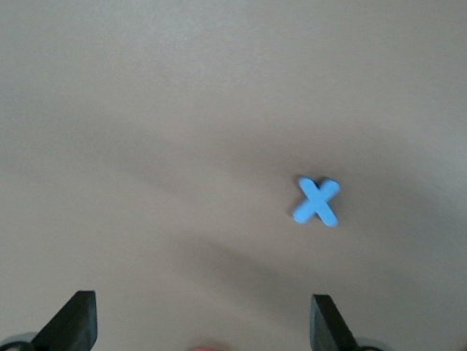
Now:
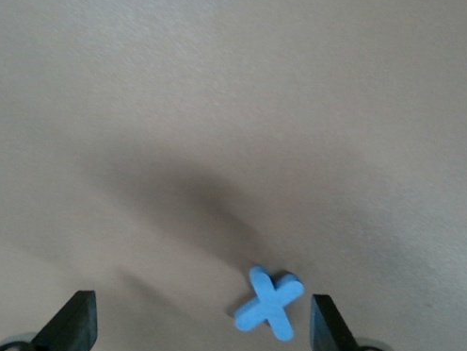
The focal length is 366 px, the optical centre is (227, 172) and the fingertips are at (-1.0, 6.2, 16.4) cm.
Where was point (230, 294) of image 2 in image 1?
[288, 200]
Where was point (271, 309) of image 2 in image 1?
[318, 204]
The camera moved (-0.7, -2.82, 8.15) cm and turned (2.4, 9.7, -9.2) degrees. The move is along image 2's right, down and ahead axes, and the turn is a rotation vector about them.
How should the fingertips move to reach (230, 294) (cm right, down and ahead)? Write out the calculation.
Match in image 1: (288, 200)
Lens distortion: small
With the camera's turn undone = (288, 200) rotated by (-2.4, -9.7, 9.2) degrees = (219, 219)
Disparity in y = 219 - 294 = -75 px
Pixels from centre = 219 - 172 = 47 px
Depth = (focal length × move down - pixels from centre × move ahead) / disparity = (366 × (-2.82) - 47 × 8.15) / (-75) = (-1032.12 - 383.05) / (-75) = -1415.17 / (-75) = 18.9 cm
Right of the camera = (x - centre x) × depth / focal length = (230 - 227) × 18.9 / 366 = 0.2 cm
Down from the camera = (y - centre y) × depth / focal length = (294 - 172) × 18.9 / 366 = 6.3 cm
From the fingertips = (right, down, depth) - fingertips = (0.2, 6.3, 18.9) - (-1.0, 6.2, 16.4) = (1.2, 0.1, 2.5) cm
Would closing now pinch that exact spot? no
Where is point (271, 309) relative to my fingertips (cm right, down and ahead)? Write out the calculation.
Match in image 1: (318, 204)
Lens distortion: small
With the camera's turn undone = (318, 204) rotated by (-2.4, -9.7, 9.2) degrees = (248, 227)
Disparity in y = 227 - 309 = -82 px
Pixels from centre = 227 - 172 = 55 px
Depth = (focal length × move down - pixels from centre × move ahead) / disparity = (366 × (-2.82) - 55 × 8.15) / (-82) = (-1032.12 - 448.25) / (-82) = -1480.37 / (-82) = 18.1 cm
Right of the camera = (x - centre x) × depth / focal length = (271 - 227) × 18.1 / 366 = 2.2 cm
Down from the camera = (y - centre y) × depth / focal length = (309 - 172) × 18.1 / 366 = 6.8 cm
From the fingertips = (right, down, depth) - fingertips = (2.2, 6.8, 18.1) - (-1.0, 6.2, 16.4) = (3.2, 0.6, 1.7) cm
Would closing now pinch that exact spot? no
